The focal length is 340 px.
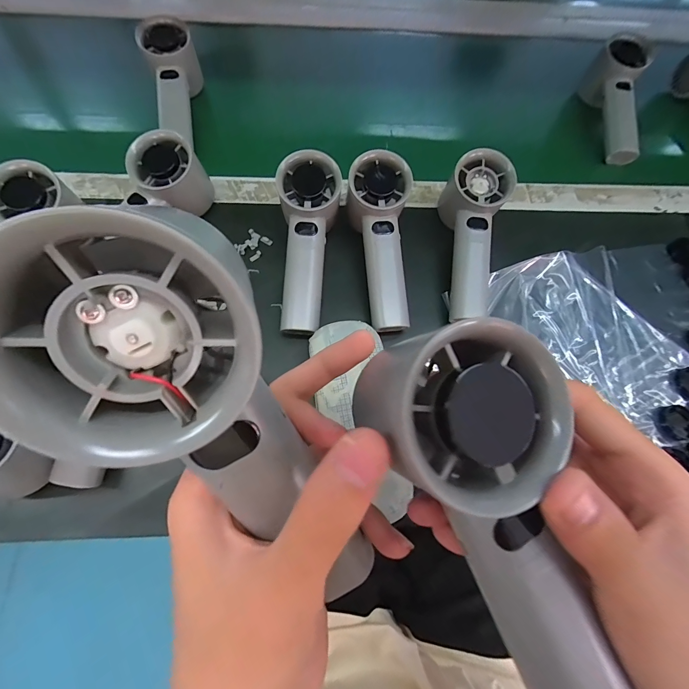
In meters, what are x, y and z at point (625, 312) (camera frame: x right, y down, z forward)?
(0.275, -0.031, 0.337)

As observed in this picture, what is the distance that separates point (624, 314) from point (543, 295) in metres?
0.081

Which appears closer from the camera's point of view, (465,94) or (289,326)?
(289,326)

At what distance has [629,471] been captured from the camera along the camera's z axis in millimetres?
134

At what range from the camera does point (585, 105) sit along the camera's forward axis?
464 mm

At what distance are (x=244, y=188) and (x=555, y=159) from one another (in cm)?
50.4

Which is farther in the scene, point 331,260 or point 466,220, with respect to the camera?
point 331,260

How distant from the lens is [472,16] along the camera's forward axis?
808mm

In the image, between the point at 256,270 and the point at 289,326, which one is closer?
the point at 289,326

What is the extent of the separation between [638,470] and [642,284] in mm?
309

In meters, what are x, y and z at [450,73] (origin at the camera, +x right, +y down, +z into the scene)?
(0.327, -0.839, 1.064)

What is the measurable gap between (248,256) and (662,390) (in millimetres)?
406

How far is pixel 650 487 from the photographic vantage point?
0.129 metres

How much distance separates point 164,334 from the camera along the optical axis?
0.085 metres

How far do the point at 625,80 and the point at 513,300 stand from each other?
35.0 cm

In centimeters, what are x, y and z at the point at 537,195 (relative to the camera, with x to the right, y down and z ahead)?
(21.6, -16.7, 38.5)

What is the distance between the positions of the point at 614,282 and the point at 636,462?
0.281 m

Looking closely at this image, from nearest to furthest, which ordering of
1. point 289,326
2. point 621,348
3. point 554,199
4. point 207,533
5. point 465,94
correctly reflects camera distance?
point 207,533 < point 289,326 < point 621,348 < point 554,199 < point 465,94

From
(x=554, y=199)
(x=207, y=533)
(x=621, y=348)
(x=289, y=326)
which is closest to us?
(x=207, y=533)

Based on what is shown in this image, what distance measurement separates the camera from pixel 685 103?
477 millimetres

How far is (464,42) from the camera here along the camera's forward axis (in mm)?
984

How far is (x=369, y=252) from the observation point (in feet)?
1.032

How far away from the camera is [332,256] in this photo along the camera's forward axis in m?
0.361
